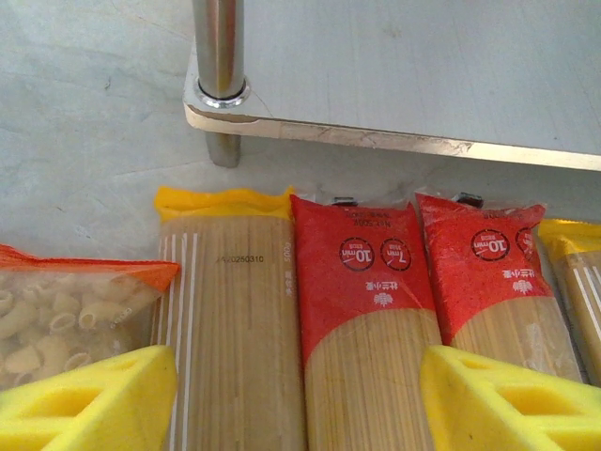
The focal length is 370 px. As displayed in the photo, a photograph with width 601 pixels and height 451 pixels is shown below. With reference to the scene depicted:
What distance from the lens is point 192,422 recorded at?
0.561 feet

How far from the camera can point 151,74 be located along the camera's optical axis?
0.947ft

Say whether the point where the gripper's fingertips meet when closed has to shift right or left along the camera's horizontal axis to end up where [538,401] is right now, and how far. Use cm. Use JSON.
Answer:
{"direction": "right", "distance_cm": 4.6}

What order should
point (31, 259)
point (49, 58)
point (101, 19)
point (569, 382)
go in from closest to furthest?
point (569, 382)
point (31, 259)
point (49, 58)
point (101, 19)

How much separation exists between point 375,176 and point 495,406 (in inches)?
9.01

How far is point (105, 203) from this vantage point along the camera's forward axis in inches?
9.36

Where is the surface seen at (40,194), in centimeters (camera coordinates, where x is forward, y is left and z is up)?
(23.4, 16.3, 2.1)

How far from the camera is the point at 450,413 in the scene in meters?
0.077

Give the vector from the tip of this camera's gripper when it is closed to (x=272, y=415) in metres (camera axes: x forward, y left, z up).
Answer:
(0.085, 0.012, -0.056)

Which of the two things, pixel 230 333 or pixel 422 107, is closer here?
pixel 230 333

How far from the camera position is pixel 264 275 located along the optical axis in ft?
0.673

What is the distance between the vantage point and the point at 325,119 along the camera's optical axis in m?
0.209

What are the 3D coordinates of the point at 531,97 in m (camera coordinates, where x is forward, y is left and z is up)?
(0.244, -0.158, 0.087)

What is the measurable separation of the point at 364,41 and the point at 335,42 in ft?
0.067

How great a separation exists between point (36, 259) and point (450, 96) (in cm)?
26.0

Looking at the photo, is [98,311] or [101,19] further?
[101,19]

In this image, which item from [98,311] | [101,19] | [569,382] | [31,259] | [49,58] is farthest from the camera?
[101,19]

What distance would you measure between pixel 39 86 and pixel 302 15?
0.199 m

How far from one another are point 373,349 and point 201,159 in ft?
0.559

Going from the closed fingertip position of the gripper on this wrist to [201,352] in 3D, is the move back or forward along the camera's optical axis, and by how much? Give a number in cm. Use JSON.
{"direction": "forward", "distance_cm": 9.1}

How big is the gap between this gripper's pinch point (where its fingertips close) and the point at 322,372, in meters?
0.106

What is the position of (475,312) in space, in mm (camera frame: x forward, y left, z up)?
(209, -103, -49)

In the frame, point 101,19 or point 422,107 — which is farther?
point 101,19

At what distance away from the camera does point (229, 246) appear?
0.685ft

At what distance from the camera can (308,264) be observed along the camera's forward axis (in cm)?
21.4

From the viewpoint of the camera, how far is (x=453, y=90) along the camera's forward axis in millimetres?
236

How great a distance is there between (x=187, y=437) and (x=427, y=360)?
0.131 m
